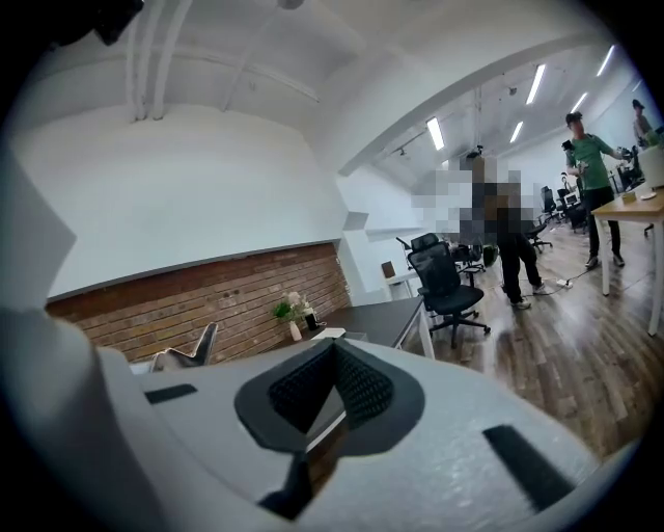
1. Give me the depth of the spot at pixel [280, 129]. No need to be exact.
158 cm.
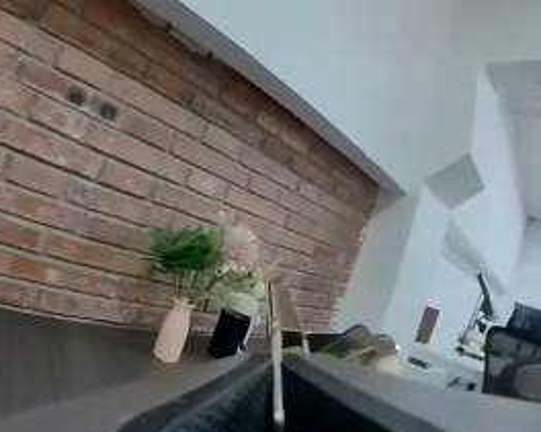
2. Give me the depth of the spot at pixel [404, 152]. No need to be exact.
113 cm.
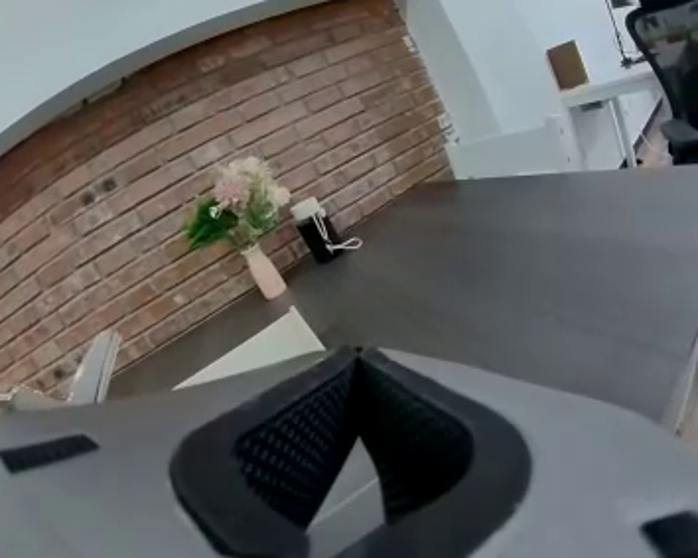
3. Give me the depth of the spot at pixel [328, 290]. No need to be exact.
61 cm.
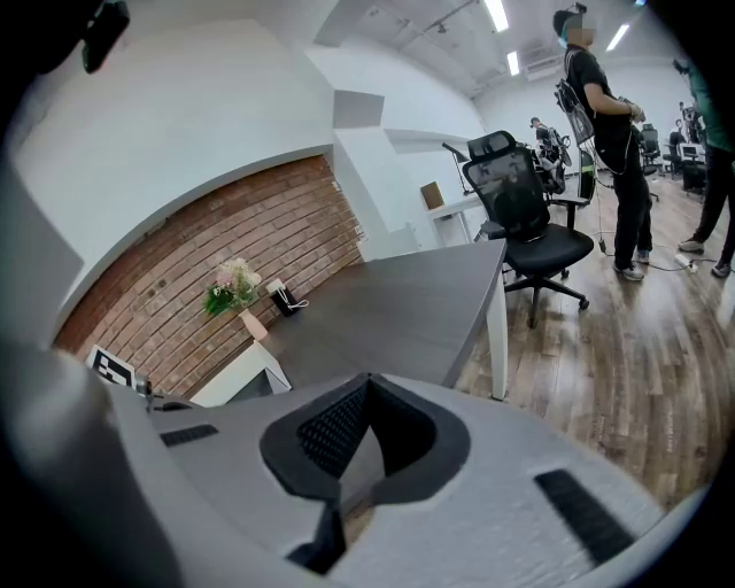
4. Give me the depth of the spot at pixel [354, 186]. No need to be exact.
92 cm.
